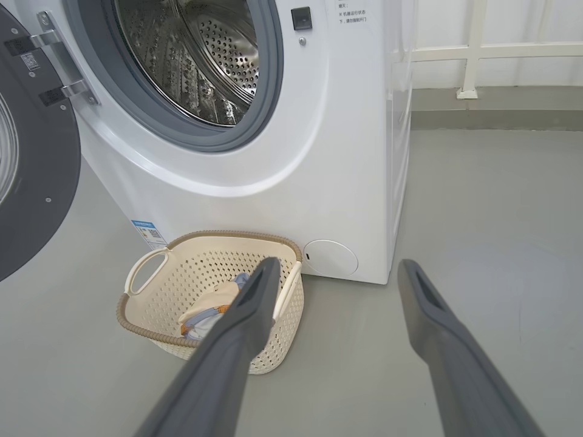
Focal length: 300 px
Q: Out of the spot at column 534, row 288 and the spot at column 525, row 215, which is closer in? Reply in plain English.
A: The nearer to the camera, of the spot at column 534, row 288 and the spot at column 525, row 215, is the spot at column 534, row 288.
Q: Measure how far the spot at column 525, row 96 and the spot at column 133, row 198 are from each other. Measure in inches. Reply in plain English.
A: The 3D distance between the spot at column 525, row 96 and the spot at column 133, row 198 comes to 47.4 in.
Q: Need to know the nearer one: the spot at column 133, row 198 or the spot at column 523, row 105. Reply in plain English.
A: Of the spot at column 133, row 198 and the spot at column 523, row 105, the shallower in depth is the spot at column 133, row 198.
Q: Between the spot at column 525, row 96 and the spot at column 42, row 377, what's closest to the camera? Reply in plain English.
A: Between the spot at column 525, row 96 and the spot at column 42, row 377, the lens is nearest to the spot at column 42, row 377.
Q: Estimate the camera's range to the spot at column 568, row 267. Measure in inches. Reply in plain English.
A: From the viewpoint of this photo, the spot at column 568, row 267 is 19.4 in away.
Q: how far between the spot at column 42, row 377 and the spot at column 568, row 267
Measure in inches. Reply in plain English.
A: The estimated distance from the spot at column 568, row 267 to the spot at column 42, row 377 is 39.2 in.
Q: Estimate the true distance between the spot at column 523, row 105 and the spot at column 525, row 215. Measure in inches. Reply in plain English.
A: In the real scene, the spot at column 523, row 105 and the spot at column 525, row 215 are separated by 19.7 in, point to point.
